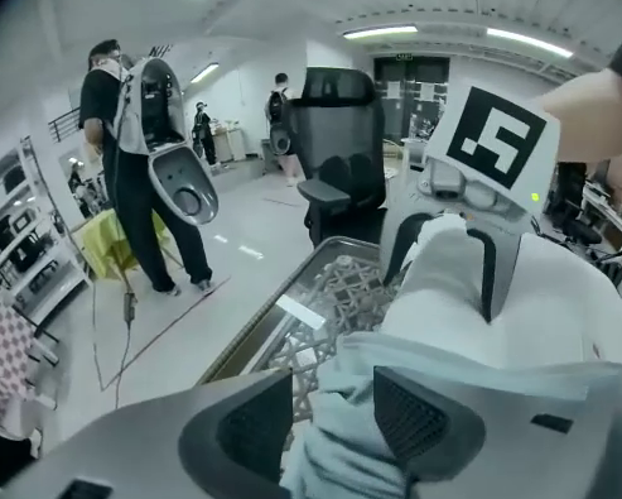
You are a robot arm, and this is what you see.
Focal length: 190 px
Q1. In this picture, how far from the camera is point [338, 329]? Reply in plain English.
A1. Roughly 0.9 feet.

Q2. At what distance from the camera does point [256, 130] appear? Reply in plain English.
A2. Looks like 12.8 feet.

Q3. Check whether point [289, 398] lies at a greater depth than point [249, 292]. Answer yes or no.
A3. no

Q4. Guess how far point [194, 320] is from the lens. Reply in plain English.
A4. 3.7 feet from the camera.

Q5. need distance point [249, 292] to point [194, 320]
Reply in plain English.
A5. Best guess: 1.3 feet.

Q6. How far does the camera sit from point [230, 291]? Reply in plain English.
A6. 4.3 feet or so.

